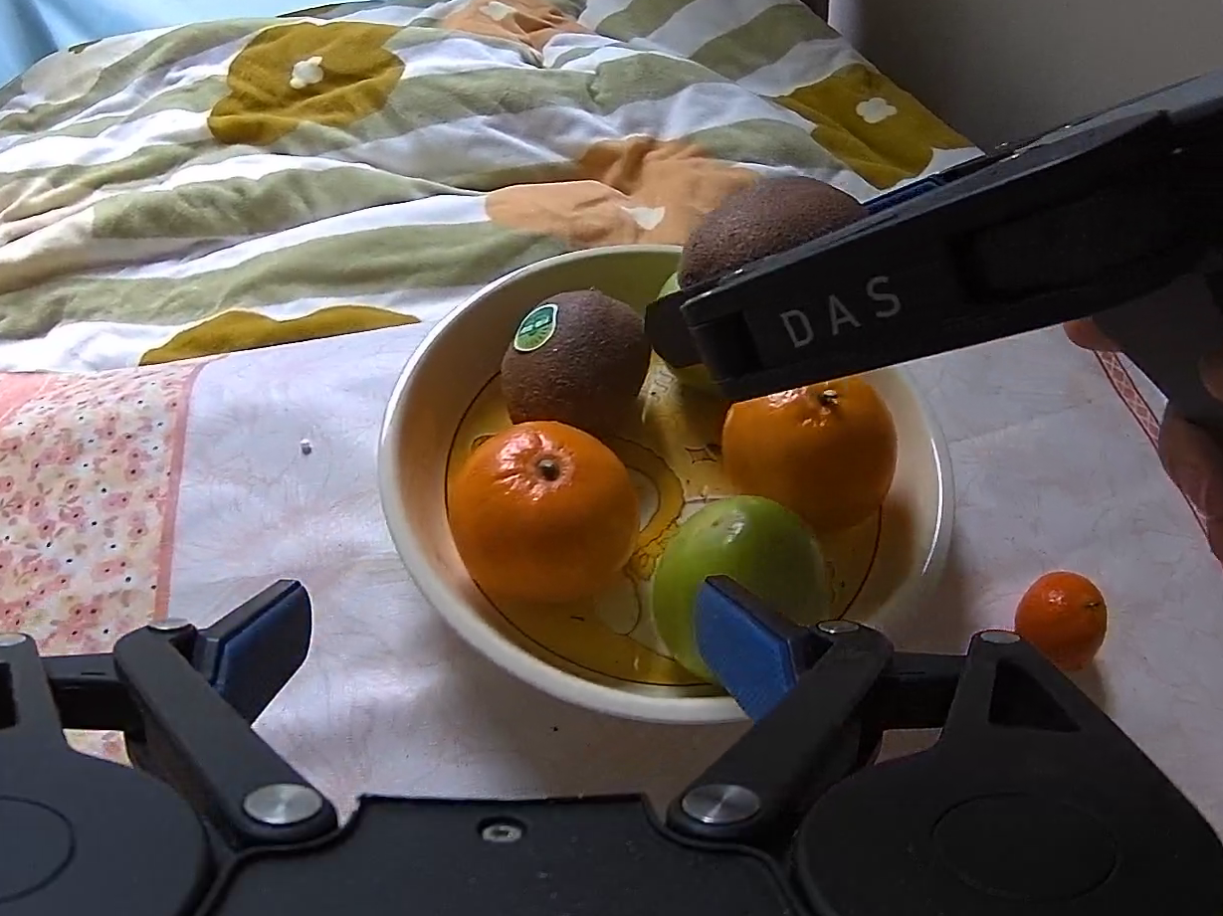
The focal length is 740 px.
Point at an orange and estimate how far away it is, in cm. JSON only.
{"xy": [543, 515], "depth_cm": 20.8}
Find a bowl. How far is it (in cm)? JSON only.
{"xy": [599, 654], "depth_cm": 22.1}
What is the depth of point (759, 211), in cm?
17.4
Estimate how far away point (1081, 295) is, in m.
0.07
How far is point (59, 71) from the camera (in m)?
0.96
